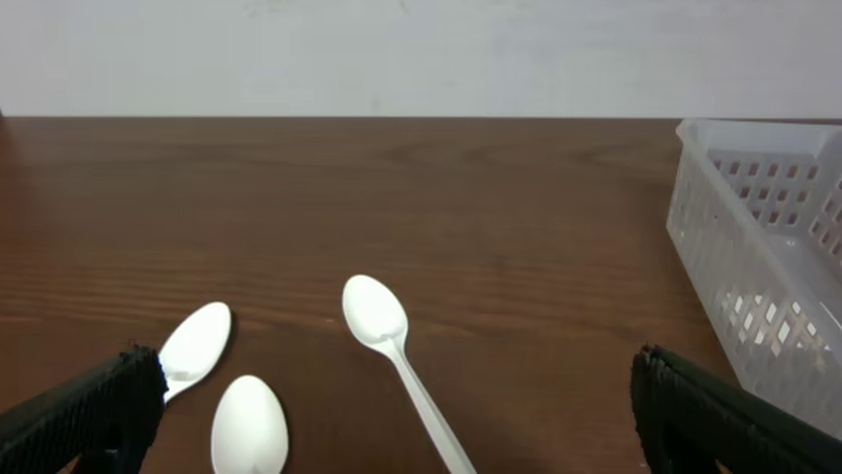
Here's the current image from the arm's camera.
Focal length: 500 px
gripper tip distance to the white perforated container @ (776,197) (millimeters): 422
fingertip-to-white plastic spoon @ (194,345) distance (millimeters): 247
